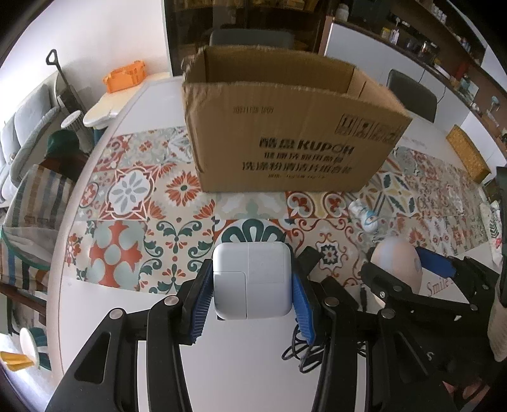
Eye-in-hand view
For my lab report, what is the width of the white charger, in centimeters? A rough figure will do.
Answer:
4
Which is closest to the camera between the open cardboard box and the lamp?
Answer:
lamp
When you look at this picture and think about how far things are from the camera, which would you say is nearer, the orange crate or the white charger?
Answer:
white charger
